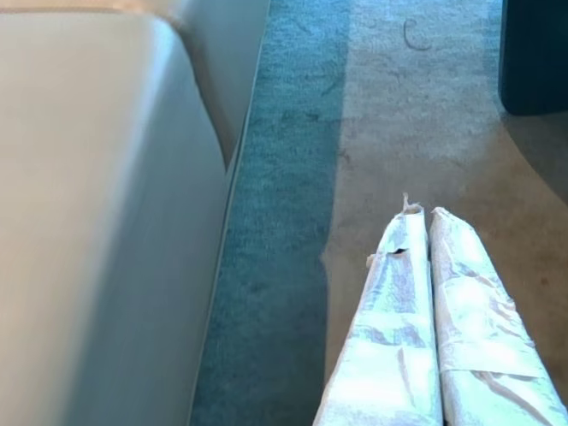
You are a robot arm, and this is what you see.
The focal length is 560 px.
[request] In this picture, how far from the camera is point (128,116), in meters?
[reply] 0.486 m.
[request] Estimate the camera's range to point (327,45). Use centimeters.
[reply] 114.7 cm.
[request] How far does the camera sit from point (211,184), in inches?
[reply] 25.8 in.
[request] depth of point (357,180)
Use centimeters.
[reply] 94.6 cm.
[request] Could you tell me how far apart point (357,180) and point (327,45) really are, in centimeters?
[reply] 34.8 cm.
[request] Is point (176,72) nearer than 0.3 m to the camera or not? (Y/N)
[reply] N.
